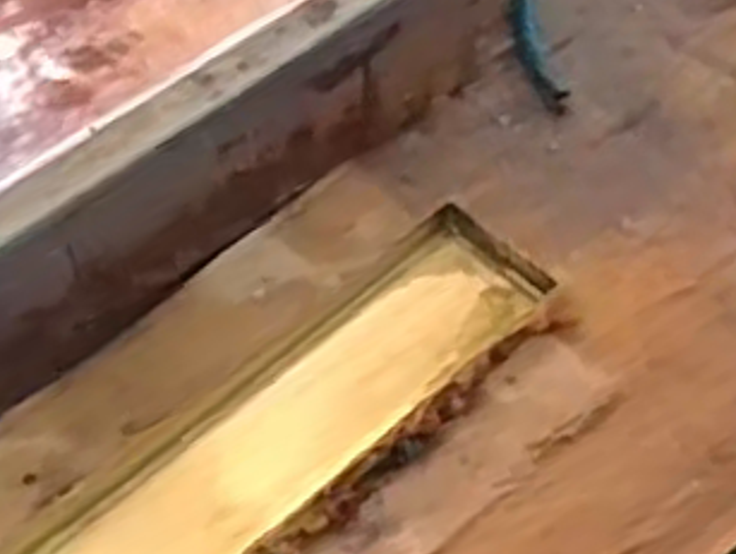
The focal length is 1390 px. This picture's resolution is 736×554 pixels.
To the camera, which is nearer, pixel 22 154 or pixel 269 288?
pixel 22 154

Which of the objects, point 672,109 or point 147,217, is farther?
point 672,109

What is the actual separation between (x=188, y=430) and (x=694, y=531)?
18.0 cm

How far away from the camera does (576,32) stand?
2.012 feet

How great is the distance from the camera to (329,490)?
463mm

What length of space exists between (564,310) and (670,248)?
2.29 inches

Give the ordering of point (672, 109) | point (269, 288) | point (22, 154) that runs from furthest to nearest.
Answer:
point (672, 109) > point (269, 288) > point (22, 154)

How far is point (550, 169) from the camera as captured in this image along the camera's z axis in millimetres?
559

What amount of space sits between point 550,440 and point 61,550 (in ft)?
0.57

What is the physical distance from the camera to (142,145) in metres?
0.47

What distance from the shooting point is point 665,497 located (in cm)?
47.0

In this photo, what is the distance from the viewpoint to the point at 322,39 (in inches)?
19.42

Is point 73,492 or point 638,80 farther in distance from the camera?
point 638,80

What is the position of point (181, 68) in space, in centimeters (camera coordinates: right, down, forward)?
(-6.5, -7.2, 48.7)

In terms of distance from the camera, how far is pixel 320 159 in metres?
0.53

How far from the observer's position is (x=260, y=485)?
1.562 feet

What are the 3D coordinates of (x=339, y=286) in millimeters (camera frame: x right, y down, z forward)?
(-11, 4, 511)

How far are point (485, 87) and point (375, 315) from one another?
130 millimetres

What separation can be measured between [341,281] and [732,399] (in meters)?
0.15

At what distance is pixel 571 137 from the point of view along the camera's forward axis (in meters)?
0.57

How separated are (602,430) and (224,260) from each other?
158mm

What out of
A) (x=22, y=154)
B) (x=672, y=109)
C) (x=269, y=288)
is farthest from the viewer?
(x=672, y=109)

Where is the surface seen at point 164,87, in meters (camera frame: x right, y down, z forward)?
(-0.070, -0.065, 0.482)
